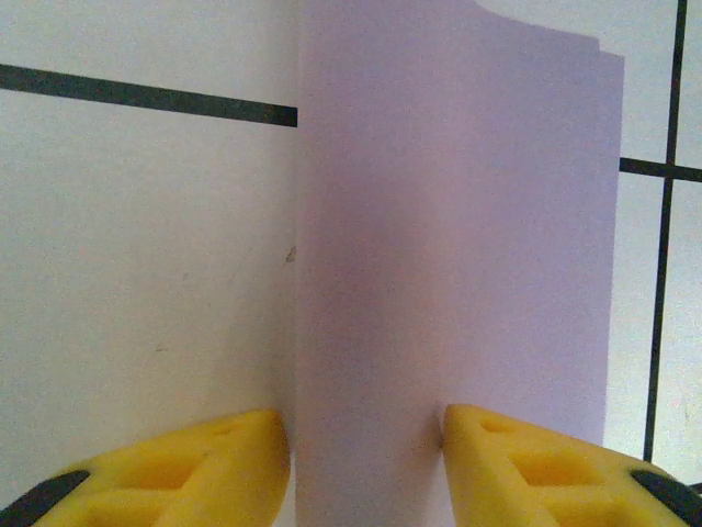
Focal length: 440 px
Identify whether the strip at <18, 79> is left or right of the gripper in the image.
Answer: left
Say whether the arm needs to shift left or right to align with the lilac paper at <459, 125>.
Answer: right
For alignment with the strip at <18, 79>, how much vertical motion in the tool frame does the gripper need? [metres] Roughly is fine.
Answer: up: 0.07 m
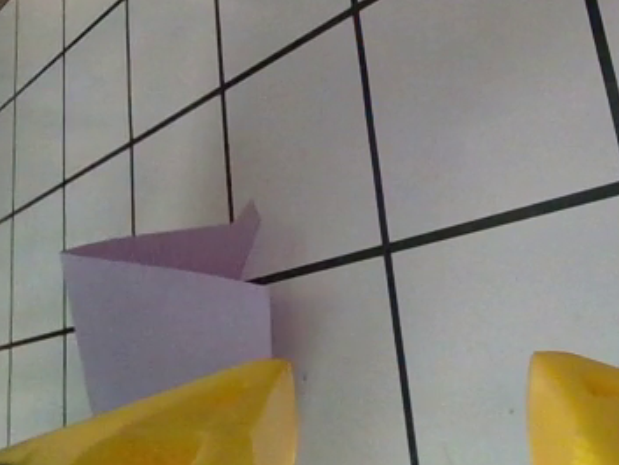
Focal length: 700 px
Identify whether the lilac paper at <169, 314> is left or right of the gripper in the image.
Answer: left
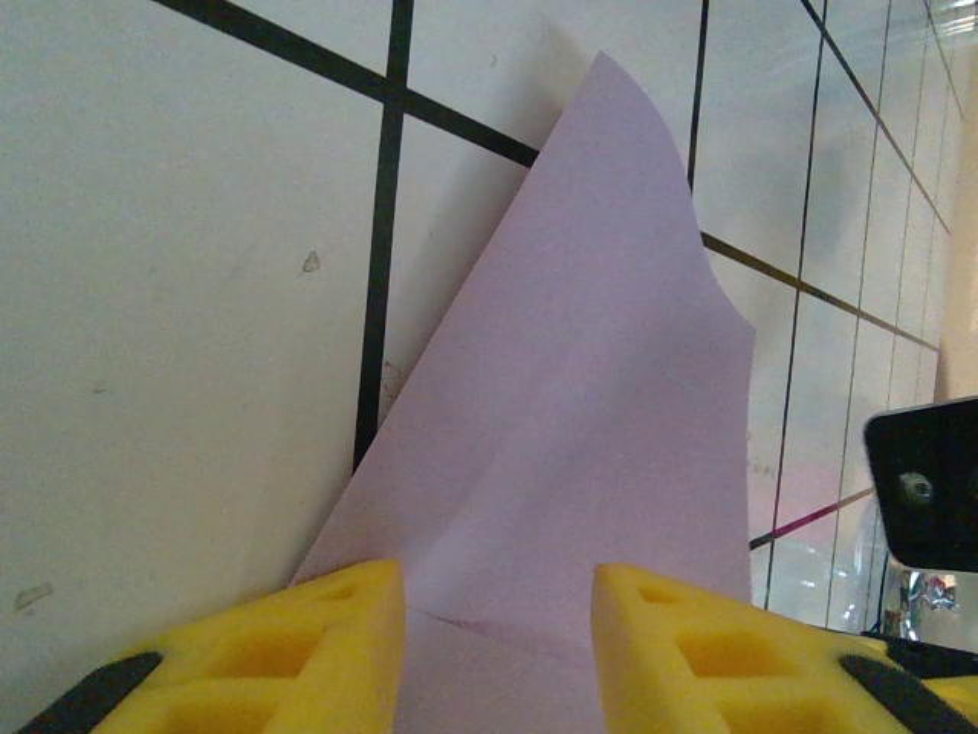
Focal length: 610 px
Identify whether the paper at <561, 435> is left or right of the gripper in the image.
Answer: right
